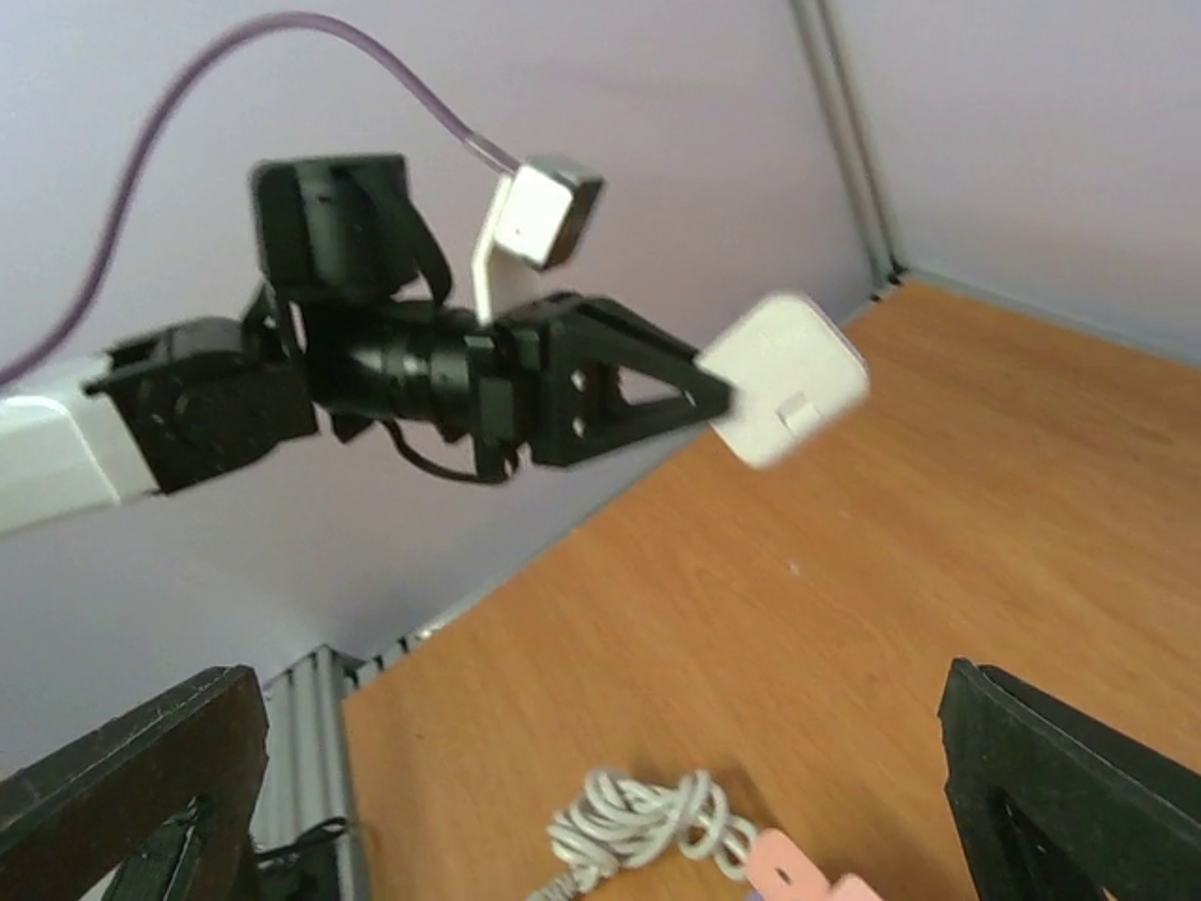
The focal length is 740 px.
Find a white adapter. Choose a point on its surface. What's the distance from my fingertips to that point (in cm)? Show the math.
Where the fingertips would meet: pixel (599, 706), depth ≈ 9.5 cm
White adapter: pixel (794, 370), depth ≈ 30.6 cm
Forward = object depth - fingertip depth = 30.6 - 9.5 = 21.1 cm
Right of the fingertips ≈ 8.2 cm
Down from the fingertips ≈ -6.5 cm
Distance = sqrt(forward^2 + right^2 + down^2) = sqrt(21.1^2 + 8.2^2 + (-6.5)^2) = 23.6 cm
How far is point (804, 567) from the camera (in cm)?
55.9
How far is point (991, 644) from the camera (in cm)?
45.1
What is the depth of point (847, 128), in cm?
70.7
